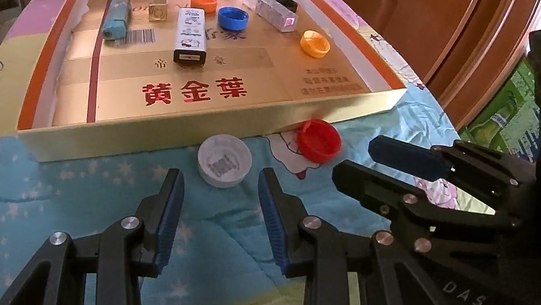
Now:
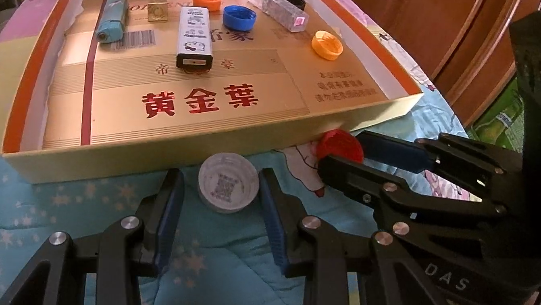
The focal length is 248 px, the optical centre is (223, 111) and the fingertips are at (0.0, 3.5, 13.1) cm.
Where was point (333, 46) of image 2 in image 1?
[321, 45]
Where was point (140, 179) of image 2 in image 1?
[138, 157]
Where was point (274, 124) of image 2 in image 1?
[260, 113]
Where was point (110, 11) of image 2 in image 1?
[114, 11]
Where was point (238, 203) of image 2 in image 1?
[228, 179]
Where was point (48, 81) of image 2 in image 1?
[57, 73]
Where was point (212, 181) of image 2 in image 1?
[202, 159]
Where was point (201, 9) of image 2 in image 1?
[197, 11]
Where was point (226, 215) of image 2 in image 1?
[214, 190]
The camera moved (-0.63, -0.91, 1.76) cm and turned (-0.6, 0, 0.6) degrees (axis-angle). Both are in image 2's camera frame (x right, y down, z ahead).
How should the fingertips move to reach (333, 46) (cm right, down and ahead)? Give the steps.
Same point in image 1: (321, 45)
Lens distortion: too large to triangulate
Depth ~ 21.3 cm
Right of the camera ~ 10.4 cm
Down from the camera ~ -6.1 cm
From the fingertips = (right, down, depth) - fingertips = (10.4, -6.1, 21.3) - (0.0, 3.5, 13.1) = (10.4, -9.6, 8.2) cm
If I closed now, would that point be between the fingertips? no
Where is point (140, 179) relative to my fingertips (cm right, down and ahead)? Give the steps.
Same point in image 1: (138, 157)
Lens distortion: small
With the camera's turn undone = (138, 157) rotated by (0.6, 0, -0.6) degrees = (139, 155)
Disparity in y = 155 - 179 = -24 px
Pixels from centre = 155 - 111 = 44 px
Depth = (focal length * move down - pixels from centre * move ahead) / disparity = (248 * (-0.91) - 44 * 1.76) / (-24) = (-225.68 - 77.44) / (-24) = -303.12 / (-24) = 12.6 cm
Right of the camera ~ -4.5 cm
Down from the camera ~ 3.7 cm
From the fingertips = (right, down, depth) - fingertips = (-4.5, 3.7, 12.6) - (0.0, 3.5, 13.1) = (-4.5, 0.2, -0.5) cm
If I closed now, would that point be between the fingertips? maybe
